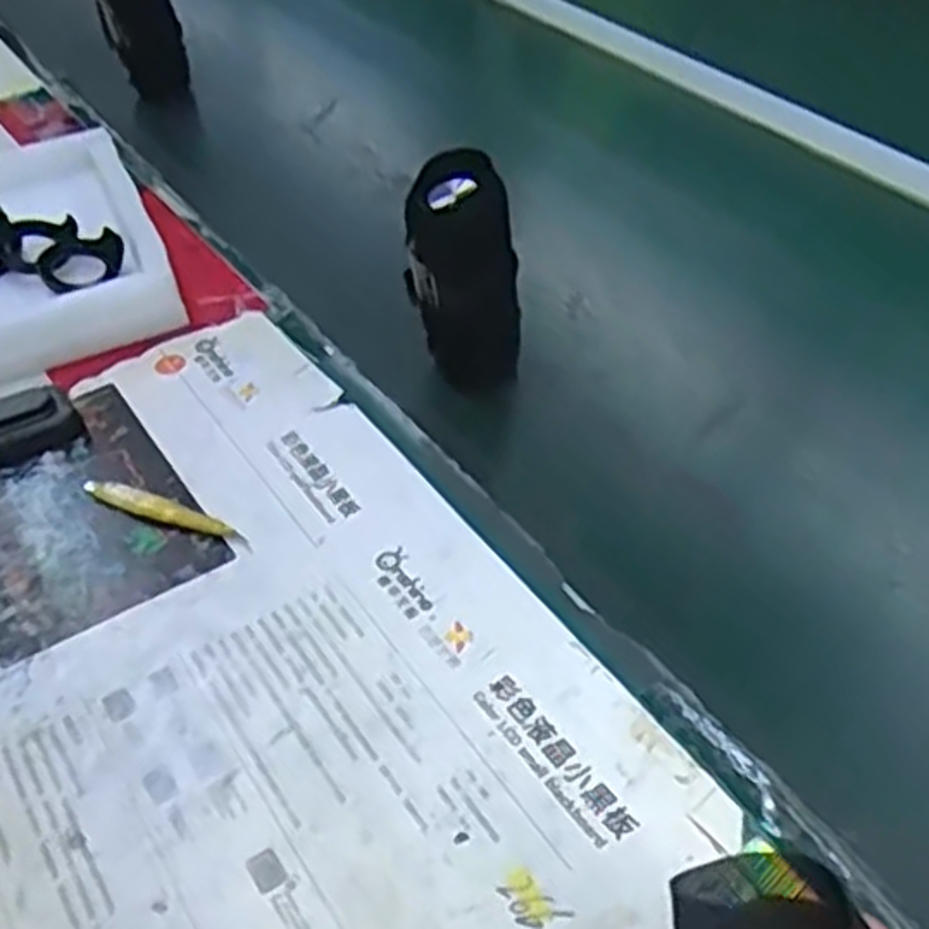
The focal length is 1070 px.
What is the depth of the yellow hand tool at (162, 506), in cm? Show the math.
Edge pixels: (83, 484), (241, 539)
True size across the view ≈ 10.5 cm
Size in pixels = √((241 - 83)² + (539 - 484)²) = 167 px
Depth = focal length × true size / size in pixels = 1070 × 10.5 / 167 = 67.3 cm
